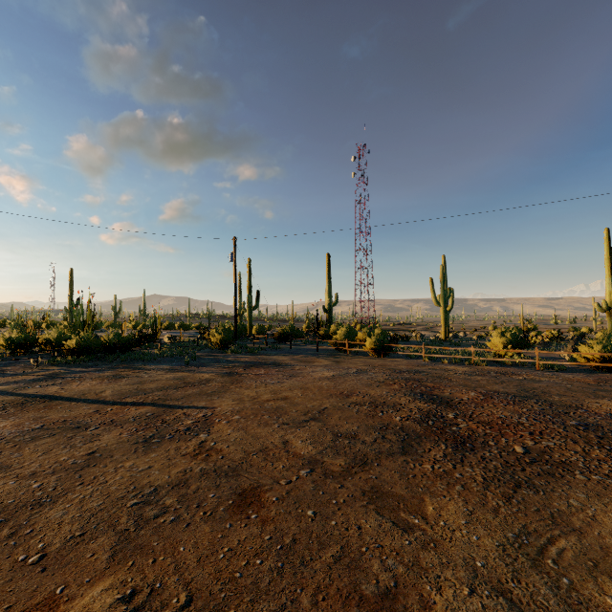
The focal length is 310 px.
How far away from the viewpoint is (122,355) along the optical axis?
54.5 feet

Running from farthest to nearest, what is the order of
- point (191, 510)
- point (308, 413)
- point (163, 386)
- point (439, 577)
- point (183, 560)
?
point (163, 386) > point (308, 413) > point (191, 510) > point (183, 560) > point (439, 577)

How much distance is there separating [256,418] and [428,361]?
12632 mm

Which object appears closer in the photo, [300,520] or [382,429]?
[300,520]

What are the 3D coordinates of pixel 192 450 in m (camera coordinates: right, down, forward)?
(-1.84, 2.35, 4.97)

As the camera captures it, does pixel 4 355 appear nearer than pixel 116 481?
No

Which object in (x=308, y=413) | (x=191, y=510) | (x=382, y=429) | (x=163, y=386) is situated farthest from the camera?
(x=163, y=386)

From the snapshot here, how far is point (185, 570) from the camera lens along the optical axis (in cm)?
262

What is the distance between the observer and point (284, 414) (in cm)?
670

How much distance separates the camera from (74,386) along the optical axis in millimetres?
9969

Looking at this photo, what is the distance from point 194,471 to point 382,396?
532 cm

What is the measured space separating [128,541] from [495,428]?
599 centimetres

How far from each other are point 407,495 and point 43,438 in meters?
6.35

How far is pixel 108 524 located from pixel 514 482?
15.7 ft

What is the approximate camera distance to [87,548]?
9.55 feet

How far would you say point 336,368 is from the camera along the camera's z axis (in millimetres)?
13523

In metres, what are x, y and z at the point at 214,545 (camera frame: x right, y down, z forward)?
(-0.87, 2.27, 2.90)

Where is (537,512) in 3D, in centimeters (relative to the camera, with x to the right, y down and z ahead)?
(251, 223, 331)

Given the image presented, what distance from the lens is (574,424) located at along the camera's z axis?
19.2 ft

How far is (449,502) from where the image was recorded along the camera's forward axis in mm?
3482

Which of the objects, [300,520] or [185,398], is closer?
[300,520]

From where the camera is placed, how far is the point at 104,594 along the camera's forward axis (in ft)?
7.80

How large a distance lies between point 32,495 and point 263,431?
10.6ft
